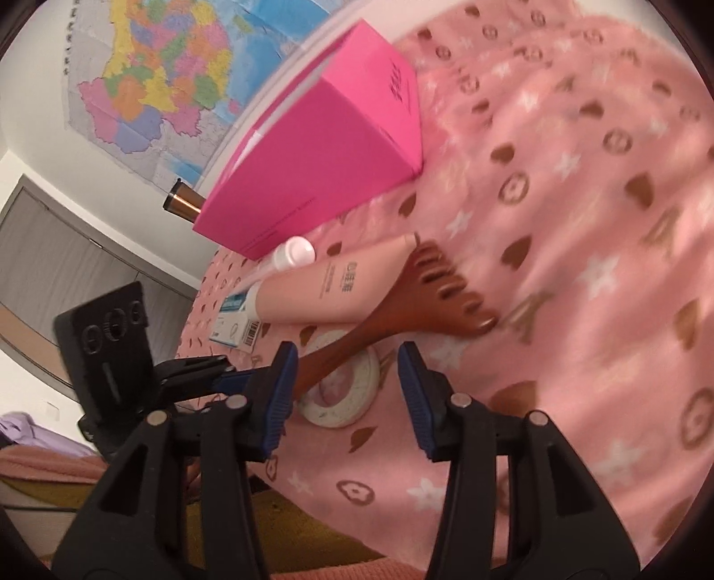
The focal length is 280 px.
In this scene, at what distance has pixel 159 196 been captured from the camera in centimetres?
78.5

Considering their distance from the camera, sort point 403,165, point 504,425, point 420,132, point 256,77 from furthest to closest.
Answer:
point 256,77 > point 420,132 > point 403,165 > point 504,425

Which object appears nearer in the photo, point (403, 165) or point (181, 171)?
point (403, 165)

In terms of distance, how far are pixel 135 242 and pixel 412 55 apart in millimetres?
1606

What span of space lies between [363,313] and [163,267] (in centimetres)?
160.0

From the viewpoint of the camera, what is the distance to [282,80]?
0.379 m

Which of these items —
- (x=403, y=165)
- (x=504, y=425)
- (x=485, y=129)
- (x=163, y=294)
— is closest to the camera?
(x=504, y=425)

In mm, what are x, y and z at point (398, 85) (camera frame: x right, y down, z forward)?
(52, -192, 218)

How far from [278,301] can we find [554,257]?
0.188 m

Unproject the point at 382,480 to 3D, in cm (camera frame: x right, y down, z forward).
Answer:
(1.7, 9.1, 9.9)

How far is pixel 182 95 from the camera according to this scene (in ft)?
1.342

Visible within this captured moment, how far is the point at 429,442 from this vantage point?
0.222 feet

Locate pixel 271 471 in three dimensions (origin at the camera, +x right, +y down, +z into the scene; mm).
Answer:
(-52, 134, 152)

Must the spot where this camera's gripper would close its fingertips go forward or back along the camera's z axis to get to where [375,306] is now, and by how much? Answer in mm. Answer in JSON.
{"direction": "forward", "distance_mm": 20}

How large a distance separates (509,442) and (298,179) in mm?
230

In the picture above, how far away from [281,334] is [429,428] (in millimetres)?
186

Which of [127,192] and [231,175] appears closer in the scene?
[231,175]

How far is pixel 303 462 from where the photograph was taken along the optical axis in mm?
139

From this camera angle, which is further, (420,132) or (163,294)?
(163,294)

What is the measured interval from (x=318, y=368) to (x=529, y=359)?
0.099 metres

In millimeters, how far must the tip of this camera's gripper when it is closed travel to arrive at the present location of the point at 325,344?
54

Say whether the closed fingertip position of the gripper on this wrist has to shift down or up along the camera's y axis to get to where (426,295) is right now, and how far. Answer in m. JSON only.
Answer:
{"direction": "up", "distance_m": 0.029}

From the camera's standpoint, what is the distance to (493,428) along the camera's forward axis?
0.061 metres

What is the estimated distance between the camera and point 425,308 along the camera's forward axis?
0.119 m

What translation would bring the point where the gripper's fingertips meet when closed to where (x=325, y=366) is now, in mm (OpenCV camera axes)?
(-12, 8, 6)

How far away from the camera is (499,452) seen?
6.3cm

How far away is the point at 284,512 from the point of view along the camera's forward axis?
0.144 m
